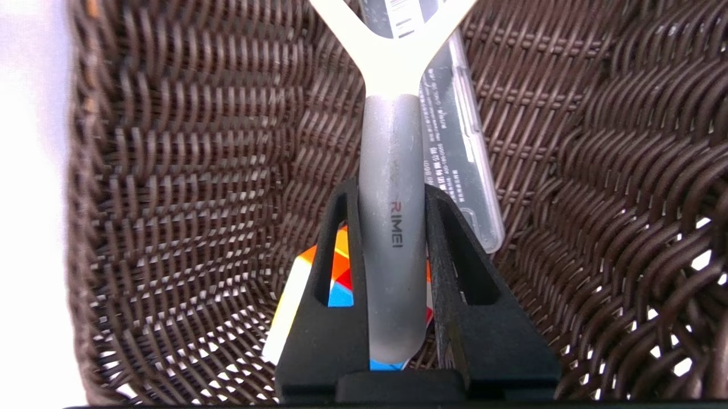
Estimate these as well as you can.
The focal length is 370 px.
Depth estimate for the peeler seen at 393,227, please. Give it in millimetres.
Approximately 151 millimetres.
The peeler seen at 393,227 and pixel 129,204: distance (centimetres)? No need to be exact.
~11 centimetres
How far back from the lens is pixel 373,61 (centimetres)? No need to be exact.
The camera is 15 centimetres from pixel 373,61.
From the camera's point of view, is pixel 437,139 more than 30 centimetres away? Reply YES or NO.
NO
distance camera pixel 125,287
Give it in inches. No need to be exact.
7 inches, roughly.
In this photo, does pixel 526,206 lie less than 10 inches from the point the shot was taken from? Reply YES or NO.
YES
